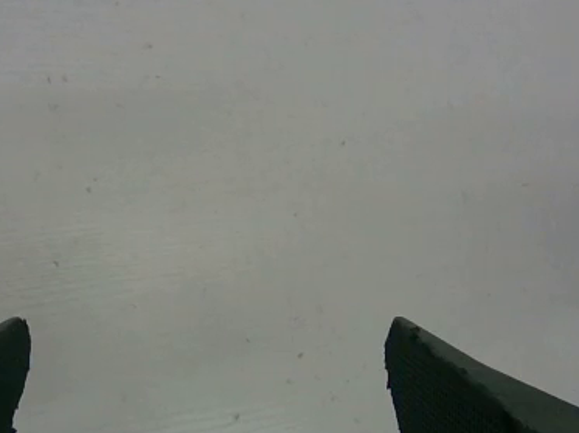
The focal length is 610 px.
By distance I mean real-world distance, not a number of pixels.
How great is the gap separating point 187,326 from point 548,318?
0.27 m

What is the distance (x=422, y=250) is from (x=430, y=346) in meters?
0.27

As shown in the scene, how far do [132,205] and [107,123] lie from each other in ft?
0.15

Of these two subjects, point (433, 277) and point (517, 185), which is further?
point (517, 185)

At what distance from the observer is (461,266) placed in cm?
40.9

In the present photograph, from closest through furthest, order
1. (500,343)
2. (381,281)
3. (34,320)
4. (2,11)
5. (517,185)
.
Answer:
(34,320) → (2,11) → (381,281) → (500,343) → (517,185)

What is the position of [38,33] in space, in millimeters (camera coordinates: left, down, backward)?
(127, -92, -300)

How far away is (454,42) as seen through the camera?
0.46 meters

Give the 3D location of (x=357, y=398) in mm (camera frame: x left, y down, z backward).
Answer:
(-39, 105, -346)

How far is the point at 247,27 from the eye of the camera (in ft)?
1.20

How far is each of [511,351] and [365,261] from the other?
5.10 inches

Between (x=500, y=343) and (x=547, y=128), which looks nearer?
(x=500, y=343)

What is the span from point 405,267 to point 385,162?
2.69 inches

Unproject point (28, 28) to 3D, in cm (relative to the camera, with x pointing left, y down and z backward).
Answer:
(13.1, -9.4, -29.8)

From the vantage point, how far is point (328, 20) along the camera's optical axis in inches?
15.69

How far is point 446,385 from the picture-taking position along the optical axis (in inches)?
4.45

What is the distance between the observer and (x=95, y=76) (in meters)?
0.31

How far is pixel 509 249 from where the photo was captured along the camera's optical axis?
0.44 metres

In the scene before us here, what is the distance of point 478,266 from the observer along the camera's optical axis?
417 mm

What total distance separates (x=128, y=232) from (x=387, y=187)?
172mm

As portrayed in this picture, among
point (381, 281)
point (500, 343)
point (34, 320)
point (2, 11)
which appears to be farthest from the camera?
point (500, 343)

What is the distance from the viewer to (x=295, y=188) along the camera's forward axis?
357 mm

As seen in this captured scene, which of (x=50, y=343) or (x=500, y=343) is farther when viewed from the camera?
(x=500, y=343)
